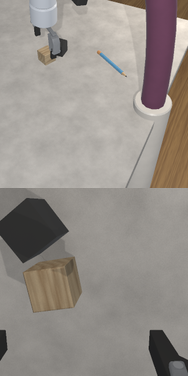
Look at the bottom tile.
| lateral correction for the block located at (x=53, y=284) | left |
| depth at the block located at (x=53, y=284) | 16.9cm |
| hand-cam up/down offset from the tool axis to the block located at (x=53, y=284) | 1.9cm up |
